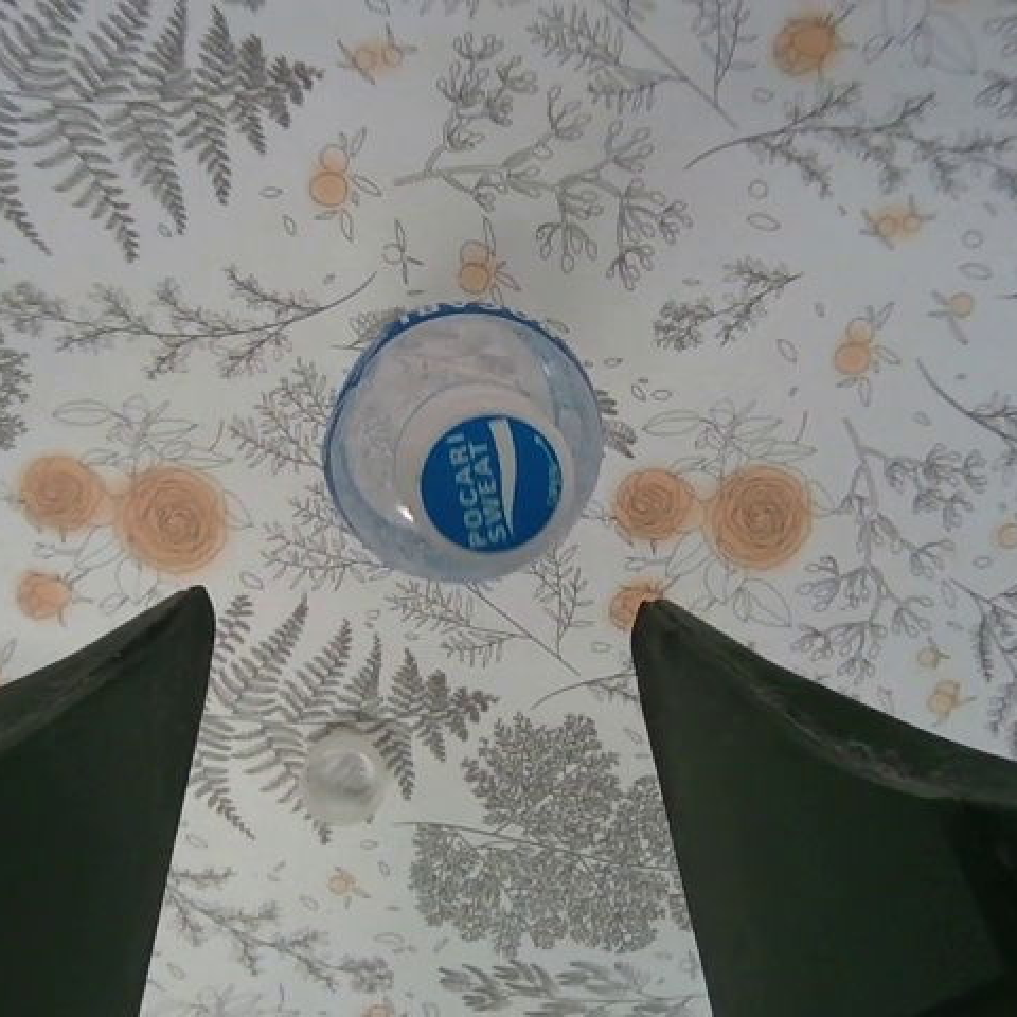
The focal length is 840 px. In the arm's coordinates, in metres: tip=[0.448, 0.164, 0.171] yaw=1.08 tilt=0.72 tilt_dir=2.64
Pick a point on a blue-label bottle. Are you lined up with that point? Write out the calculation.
Blue-label bottle: pixel (465, 465)
Spot straight below the gripper: (422, 569)
Error right in the picture: about 0.007 m
Error up in the picture: about 0.027 m
Picture right, in the arm's axes = (cos(yaw), sin(yaw)) = (cos(1.08), sin(1.08)) = (0.471, 0.882)
Picture up, in the arm's axes = (-sin(yaw), cos(yaw)) = (-0.882, 0.471)
Move = error right * picture right + error up * picture up = 0.007 * (0.471, 0.882) + 0.027 * (-0.882, 0.471) = (-0.021, 0.019) m
Goal = tip + move = (0.448, 0.164) + (-0.021, 0.019) = (0.427, 0.183) m
Length of the move = sqrt((-0.021)^2 + 0.019^2) = 0.028 m
Lined up (within 0.02 m)? 0.028 >= 0.02, so no
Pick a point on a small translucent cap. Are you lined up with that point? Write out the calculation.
Small translucent cap: pixel (342, 774)
Spot straight below the gripper: (422, 569)
Error right in the picture: about -0.030 m
Error up in the picture: about -0.111 m
Picture right, in the arm's axes = (cos(yaw), sin(yaw)) = (cos(1.08), sin(1.08)) = (0.471, 0.882)
Picture up, in the arm's axes = (-sin(yaw), cos(yaw)) = (-0.882, 0.471)
Move = error right * picture right + error up * picture up = -0.030 * (0.471, 0.882) + (-0.111) * (-0.882, 0.471) = (0.084, -0.079) m
Goal = tip + move = (0.448, 0.164) + (0.084, -0.079) = (0.532, 0.085) m
Length of the move = sqrt(0.084^2 + (-0.079)^2) = 0.115 m
Lined up (within 0.02 m)? 0.115 >= 0.02, so no
